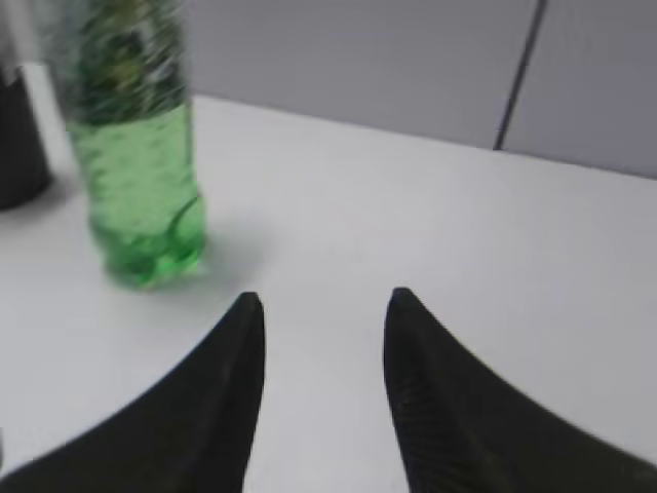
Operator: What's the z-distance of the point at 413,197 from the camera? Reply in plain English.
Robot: Approximately 33.9 cm.
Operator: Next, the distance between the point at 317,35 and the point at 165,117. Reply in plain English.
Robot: 20.9 cm
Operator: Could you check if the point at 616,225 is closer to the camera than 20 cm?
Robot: nope
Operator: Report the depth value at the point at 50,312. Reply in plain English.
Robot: About 25.9 cm from the camera.
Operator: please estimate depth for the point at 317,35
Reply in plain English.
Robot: I'd estimate 39.5 cm.
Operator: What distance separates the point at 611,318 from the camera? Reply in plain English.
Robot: About 25.8 cm.
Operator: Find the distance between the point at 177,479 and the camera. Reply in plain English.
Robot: Somewhere near 5.7 cm.
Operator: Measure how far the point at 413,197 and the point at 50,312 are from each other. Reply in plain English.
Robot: roughly 22.3 cm
